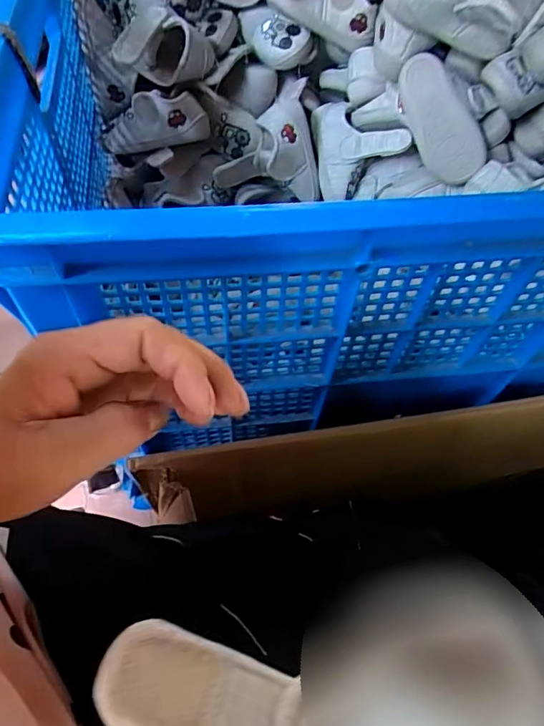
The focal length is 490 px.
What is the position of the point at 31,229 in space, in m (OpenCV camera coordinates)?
(-0.135, -0.075, 0.277)

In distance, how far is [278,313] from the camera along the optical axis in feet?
1.280

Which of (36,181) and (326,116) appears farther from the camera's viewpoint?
(326,116)

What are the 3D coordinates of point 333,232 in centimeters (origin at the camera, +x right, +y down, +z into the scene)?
(4.0, -8.5, 31.9)

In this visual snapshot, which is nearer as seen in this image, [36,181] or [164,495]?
[36,181]

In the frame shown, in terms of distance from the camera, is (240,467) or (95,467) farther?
(240,467)

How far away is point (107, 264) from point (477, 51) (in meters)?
0.540

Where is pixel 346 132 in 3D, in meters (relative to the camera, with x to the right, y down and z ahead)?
(0.101, -0.316, 0.674)

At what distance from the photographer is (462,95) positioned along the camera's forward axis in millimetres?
583

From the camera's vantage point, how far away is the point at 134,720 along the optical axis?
15.5 centimetres

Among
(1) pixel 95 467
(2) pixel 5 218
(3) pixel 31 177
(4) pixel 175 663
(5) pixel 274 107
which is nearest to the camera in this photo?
(4) pixel 175 663

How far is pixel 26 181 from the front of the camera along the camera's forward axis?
0.395 metres

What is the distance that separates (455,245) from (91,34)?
0.572m

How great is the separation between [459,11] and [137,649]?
2.097 feet

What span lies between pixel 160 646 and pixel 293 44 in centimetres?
74.8

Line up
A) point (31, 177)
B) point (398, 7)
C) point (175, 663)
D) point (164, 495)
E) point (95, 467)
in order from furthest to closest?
point (398, 7) > point (164, 495) > point (31, 177) > point (95, 467) > point (175, 663)

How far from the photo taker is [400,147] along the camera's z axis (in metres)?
0.654

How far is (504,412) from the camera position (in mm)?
531

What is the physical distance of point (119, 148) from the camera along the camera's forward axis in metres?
0.657

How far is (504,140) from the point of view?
63.7cm

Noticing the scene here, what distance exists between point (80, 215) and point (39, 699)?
28.5 cm

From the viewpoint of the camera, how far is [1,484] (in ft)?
0.598

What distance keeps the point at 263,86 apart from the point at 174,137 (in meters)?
0.164
